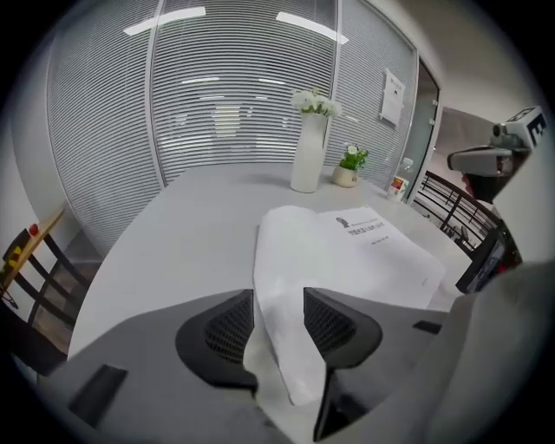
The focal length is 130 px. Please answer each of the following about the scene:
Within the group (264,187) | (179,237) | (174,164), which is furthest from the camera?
(174,164)

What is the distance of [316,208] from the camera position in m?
0.34

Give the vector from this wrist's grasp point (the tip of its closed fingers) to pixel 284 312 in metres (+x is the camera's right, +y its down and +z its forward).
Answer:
(0.000, 0.048, 0.020)

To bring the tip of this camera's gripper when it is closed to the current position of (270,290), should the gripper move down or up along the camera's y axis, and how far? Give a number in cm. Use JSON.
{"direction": "down", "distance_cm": 3.3}

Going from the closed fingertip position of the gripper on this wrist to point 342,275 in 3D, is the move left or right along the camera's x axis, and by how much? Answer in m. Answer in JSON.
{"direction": "right", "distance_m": 0.086}

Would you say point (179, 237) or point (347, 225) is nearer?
point (179, 237)

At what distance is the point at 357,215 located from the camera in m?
0.30

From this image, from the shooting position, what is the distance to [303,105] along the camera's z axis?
27.2 centimetres

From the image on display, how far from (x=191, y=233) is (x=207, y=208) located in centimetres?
9.8

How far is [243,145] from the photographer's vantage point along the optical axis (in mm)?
722

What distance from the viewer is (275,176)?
0.56 m

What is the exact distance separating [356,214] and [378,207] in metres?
0.17

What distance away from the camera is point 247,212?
1.007ft

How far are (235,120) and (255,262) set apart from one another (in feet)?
2.64

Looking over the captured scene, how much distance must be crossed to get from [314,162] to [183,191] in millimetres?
450

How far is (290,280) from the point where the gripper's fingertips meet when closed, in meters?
0.06

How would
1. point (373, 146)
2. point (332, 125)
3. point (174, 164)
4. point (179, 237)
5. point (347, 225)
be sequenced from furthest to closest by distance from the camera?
point (373, 146)
point (332, 125)
point (174, 164)
point (347, 225)
point (179, 237)

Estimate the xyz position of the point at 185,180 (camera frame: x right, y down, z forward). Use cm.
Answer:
(-40.3, -18.0, 48.3)

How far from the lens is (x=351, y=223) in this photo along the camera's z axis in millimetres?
272

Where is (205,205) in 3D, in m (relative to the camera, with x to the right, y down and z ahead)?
(-0.193, -0.046, 0.323)

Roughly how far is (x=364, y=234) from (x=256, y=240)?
0.723 ft

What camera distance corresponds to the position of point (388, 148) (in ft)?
3.31

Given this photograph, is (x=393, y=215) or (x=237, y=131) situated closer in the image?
(x=393, y=215)

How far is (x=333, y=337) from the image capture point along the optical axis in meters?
0.07

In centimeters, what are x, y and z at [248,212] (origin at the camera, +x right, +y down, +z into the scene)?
(-7.1, -2.4, 30.7)

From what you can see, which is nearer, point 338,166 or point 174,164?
point 338,166

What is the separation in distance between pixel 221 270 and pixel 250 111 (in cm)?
84.1
